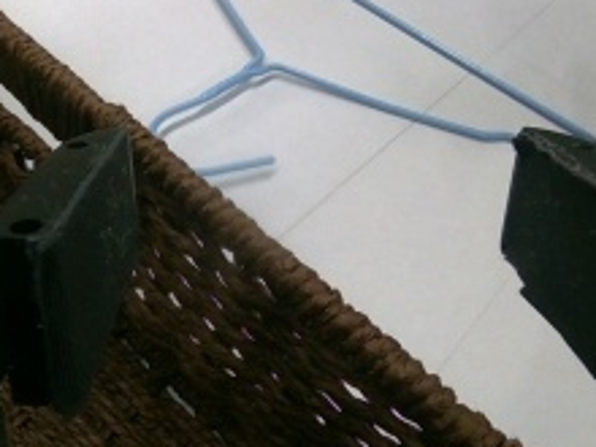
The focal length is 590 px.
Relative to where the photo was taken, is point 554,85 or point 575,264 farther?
point 554,85

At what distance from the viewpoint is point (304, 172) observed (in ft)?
0.984

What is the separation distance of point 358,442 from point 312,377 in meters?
0.020

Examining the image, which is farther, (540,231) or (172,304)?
(172,304)

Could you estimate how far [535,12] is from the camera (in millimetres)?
420

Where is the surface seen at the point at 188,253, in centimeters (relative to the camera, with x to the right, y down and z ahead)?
(-3.0, 0.8, 15.9)

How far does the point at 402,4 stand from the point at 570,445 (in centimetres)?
29.0

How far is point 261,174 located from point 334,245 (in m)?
0.053

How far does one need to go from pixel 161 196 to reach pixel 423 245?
0.541ft

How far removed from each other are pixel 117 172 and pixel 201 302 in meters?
0.072

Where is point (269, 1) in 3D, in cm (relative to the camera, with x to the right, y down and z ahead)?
(-1.9, -14.4, 37.8)

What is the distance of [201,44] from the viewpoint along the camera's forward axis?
1.124 feet

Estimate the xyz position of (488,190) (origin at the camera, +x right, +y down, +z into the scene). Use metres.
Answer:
(0.101, -0.017, 0.313)

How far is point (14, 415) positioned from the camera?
0.208 m

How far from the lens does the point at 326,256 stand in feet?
0.893

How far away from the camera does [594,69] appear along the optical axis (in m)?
0.392

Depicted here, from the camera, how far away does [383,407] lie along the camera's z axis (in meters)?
0.130

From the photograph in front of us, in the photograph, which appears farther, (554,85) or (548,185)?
(554,85)

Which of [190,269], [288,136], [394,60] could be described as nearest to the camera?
[190,269]

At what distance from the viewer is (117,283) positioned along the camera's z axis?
102mm

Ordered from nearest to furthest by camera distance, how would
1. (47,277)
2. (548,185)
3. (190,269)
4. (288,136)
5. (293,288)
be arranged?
(47,277) < (548,185) < (293,288) < (190,269) < (288,136)

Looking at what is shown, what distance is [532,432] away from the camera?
0.240 meters

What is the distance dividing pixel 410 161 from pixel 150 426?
188mm
